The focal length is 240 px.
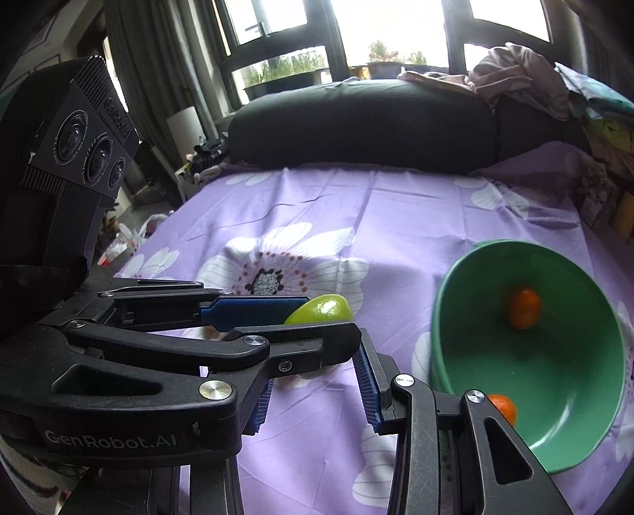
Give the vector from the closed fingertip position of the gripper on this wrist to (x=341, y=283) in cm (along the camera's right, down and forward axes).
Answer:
(2.7, -2.4, 13.0)

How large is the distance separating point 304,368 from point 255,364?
1.9 cm

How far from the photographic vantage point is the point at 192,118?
930 mm

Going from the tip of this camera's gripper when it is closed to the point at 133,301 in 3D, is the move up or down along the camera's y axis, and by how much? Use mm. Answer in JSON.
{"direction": "up", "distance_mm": 23}

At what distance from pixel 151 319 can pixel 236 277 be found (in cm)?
21.5

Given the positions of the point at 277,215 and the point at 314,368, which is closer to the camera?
the point at 314,368

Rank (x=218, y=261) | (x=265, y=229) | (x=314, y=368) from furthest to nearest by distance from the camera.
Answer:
(x=265, y=229) > (x=218, y=261) > (x=314, y=368)

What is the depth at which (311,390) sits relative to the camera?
202 millimetres

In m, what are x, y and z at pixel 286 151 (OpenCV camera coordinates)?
(-0.077, -0.321, 0.597)

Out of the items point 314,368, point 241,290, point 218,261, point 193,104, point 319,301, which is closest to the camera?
point 314,368

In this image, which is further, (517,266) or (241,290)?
(241,290)

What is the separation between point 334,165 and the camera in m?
0.540

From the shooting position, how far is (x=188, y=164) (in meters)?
0.770

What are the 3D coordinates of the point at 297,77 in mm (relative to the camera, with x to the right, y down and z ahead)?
(-95, -1034, 996)

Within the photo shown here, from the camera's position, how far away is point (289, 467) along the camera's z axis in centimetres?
14.5

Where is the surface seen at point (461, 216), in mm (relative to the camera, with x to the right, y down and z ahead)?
(228, -87, 325)

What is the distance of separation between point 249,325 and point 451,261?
0.832 ft

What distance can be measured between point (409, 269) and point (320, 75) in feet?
4.110

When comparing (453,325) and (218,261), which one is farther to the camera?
(218,261)

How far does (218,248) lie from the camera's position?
343 millimetres

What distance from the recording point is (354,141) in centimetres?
51.4

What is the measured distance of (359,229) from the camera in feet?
1.098

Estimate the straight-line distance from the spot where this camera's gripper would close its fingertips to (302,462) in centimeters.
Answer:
11.3

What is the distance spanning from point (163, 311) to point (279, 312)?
5.9cm

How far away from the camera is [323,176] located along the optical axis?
501 millimetres

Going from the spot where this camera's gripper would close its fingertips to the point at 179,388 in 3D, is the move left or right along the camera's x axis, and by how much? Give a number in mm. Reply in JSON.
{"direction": "left", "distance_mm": 33}

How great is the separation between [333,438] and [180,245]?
432 mm
